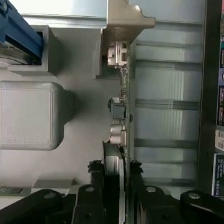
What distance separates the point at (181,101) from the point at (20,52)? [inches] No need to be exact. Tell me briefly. About 6 inches apart.
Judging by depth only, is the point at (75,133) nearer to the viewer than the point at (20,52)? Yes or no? No
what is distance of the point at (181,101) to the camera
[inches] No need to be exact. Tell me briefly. Somewhere near 10 inches.
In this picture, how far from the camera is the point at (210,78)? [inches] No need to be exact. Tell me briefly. 9 inches.
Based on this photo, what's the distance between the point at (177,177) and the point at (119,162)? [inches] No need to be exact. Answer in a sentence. The distance is about 5 inches.
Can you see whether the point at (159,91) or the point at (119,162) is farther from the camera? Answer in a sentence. The point at (159,91) is further.
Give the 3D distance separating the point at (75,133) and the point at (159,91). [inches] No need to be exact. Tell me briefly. ~4 inches
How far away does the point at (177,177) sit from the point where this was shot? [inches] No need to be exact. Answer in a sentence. Its depth is about 10 inches.
